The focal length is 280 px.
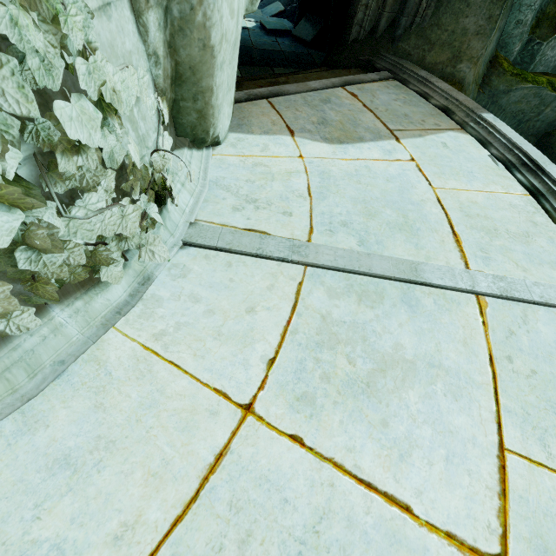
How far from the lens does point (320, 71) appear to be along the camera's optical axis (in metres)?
5.01

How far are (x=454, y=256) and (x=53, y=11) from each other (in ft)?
9.69

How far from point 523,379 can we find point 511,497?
767 millimetres

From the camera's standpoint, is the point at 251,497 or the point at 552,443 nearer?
the point at 251,497

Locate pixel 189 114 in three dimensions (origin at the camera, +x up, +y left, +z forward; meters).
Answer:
(1.46, 0.78, 2.47)

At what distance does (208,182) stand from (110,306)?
4.86ft

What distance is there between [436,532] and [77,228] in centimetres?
236

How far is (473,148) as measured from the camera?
380cm

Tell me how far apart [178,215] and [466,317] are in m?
2.42

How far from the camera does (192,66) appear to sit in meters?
2.12

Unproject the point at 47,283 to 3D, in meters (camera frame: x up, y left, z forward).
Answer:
(-0.03, 1.19, 1.43)

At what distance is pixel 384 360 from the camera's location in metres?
1.86

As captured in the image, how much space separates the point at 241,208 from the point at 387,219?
4.62 feet

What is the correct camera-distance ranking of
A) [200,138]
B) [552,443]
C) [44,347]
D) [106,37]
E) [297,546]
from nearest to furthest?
[297,546] < [106,37] < [44,347] < [552,443] < [200,138]

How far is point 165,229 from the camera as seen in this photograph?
2150 mm

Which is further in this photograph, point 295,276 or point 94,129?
point 295,276

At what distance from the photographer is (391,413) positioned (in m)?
1.67

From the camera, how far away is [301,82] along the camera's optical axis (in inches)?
167

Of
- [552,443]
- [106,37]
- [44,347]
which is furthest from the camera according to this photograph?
[552,443]

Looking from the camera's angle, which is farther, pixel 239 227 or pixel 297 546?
pixel 239 227

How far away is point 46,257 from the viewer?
1.30m

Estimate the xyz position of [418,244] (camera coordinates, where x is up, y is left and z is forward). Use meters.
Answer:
(0.31, -1.29, 2.55)

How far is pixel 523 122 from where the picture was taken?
5.33 metres
